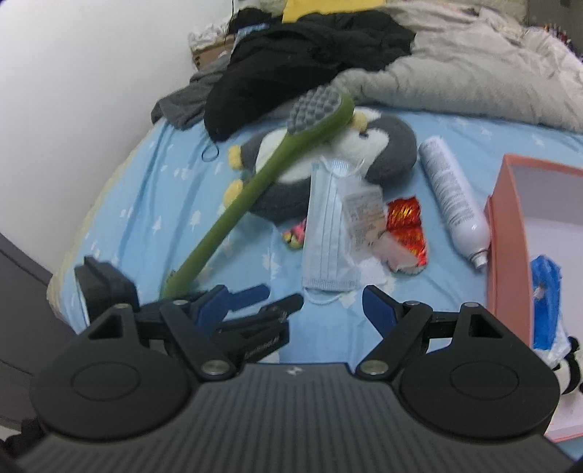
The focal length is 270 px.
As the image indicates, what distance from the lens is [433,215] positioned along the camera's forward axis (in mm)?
377

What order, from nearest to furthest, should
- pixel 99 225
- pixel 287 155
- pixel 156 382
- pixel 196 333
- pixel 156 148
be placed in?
pixel 156 382 < pixel 196 333 < pixel 287 155 < pixel 99 225 < pixel 156 148

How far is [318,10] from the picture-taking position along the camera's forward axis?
1192 millimetres

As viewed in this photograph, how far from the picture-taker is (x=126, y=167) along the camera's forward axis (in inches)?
29.83

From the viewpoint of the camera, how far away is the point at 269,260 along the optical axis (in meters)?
0.41

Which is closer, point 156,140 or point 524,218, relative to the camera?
point 524,218

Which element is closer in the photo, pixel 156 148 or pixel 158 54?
pixel 156 148

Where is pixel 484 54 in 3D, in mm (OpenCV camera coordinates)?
(526, -479, 502)

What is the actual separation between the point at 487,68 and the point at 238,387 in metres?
0.69

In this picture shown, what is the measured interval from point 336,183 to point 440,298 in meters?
0.20

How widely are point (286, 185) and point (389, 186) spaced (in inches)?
6.85

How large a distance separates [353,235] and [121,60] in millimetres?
1527

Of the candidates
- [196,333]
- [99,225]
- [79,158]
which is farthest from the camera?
[79,158]

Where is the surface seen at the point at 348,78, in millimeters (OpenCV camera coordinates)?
(113, -323, 523)

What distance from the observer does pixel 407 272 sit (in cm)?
33.6

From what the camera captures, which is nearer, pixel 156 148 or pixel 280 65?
pixel 280 65

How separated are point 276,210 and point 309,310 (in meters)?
0.15

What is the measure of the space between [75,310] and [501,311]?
30.57 inches

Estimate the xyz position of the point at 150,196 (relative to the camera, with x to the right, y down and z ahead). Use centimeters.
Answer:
(-35.6, -7.0, 58.9)

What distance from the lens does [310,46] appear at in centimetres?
52.3

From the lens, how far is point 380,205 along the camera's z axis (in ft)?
1.21

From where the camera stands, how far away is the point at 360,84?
0.52m

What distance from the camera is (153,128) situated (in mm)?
880
